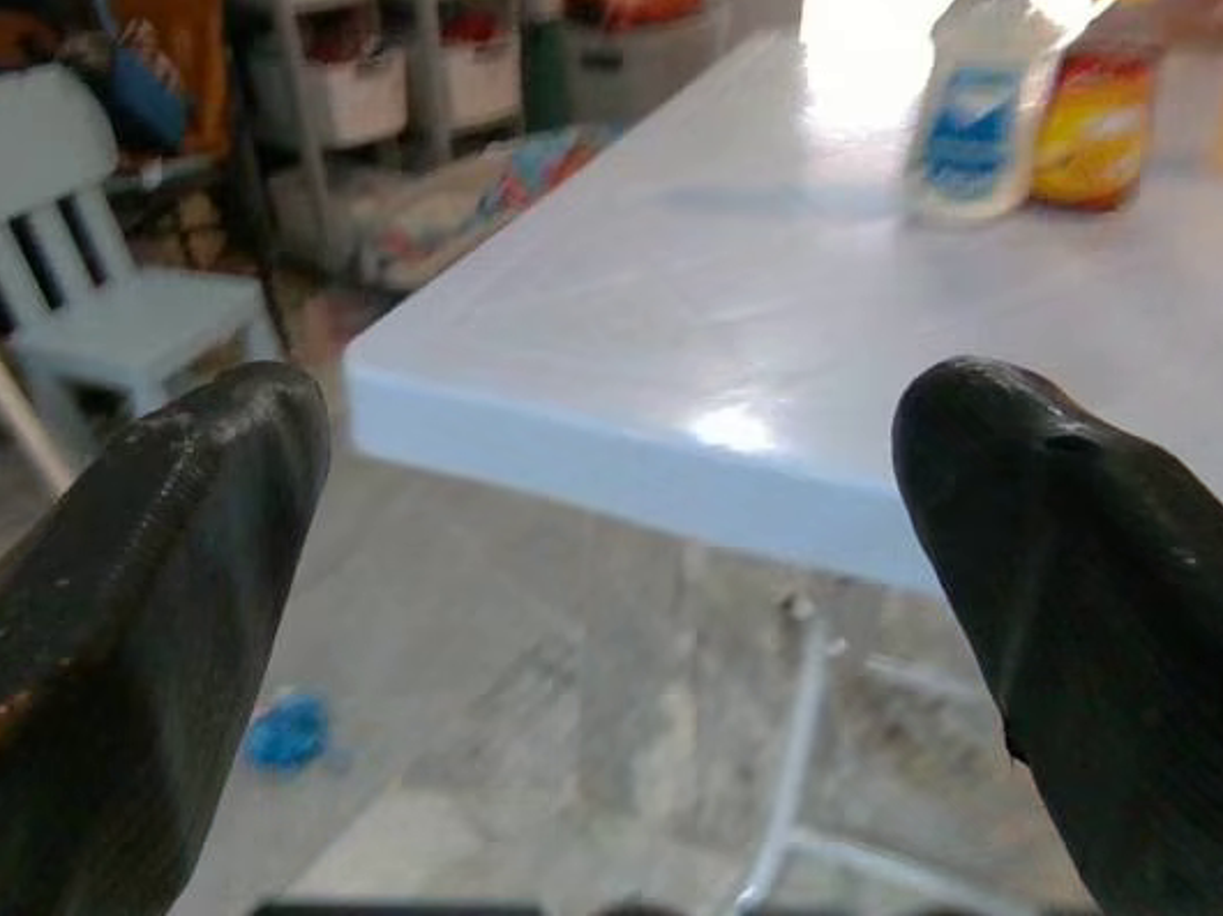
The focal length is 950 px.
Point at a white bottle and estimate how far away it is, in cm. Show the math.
Location: (998, 49)
Endpoints: (936, 66), (1046, 94)
Apparent span = √((1046 − 936)² + (94 − 66)²) = 114 px
Real span ≈ 5.8 cm
Depth = focal length × real span ÷ apparent span = 950 × 5.8 ÷ 114 = 48.3 cm
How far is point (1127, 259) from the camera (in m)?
0.457
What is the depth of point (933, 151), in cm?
48.2
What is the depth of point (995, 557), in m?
0.085
